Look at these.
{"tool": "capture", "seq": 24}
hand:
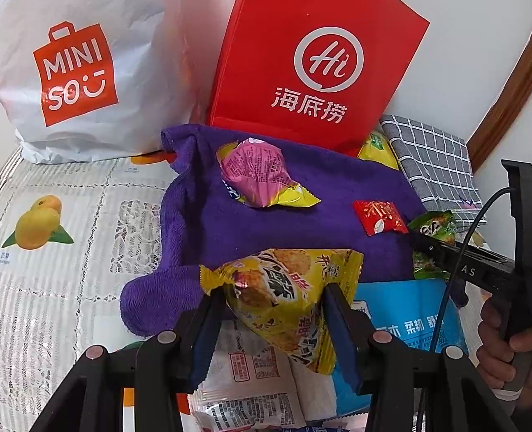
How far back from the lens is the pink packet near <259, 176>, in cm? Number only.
22.8
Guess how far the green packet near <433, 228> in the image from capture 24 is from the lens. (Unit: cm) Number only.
22.5
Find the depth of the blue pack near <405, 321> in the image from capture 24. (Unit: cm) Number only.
14.6
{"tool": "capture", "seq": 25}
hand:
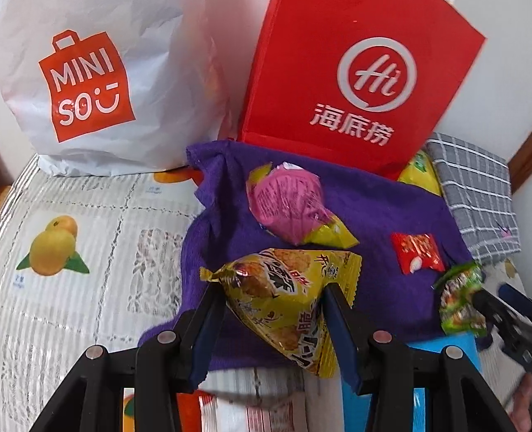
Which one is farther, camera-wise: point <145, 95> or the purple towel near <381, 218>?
purple towel near <381, 218>
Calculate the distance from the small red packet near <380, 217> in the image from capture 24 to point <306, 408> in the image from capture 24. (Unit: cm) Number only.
22.8
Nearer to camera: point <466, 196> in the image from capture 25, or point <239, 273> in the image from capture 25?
point <239, 273> in the image from capture 25
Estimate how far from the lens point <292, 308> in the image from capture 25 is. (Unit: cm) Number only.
10.0
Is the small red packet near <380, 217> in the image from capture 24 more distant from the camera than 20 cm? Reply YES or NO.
YES
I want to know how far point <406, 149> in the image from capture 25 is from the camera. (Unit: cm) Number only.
27.2
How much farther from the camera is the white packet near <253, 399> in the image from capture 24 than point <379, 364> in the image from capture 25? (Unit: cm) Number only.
6.3
